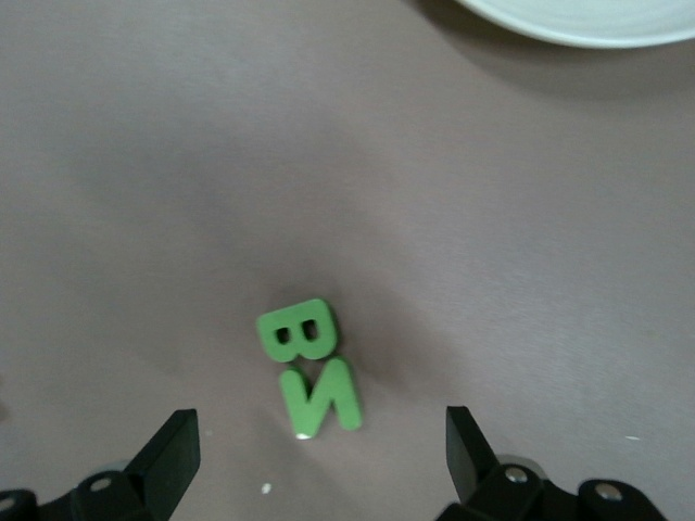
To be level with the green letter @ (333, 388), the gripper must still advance 1.4 cm.
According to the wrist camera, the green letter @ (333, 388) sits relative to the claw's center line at 0.5 cm up.
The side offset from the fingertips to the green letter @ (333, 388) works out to 0.4 cm right.
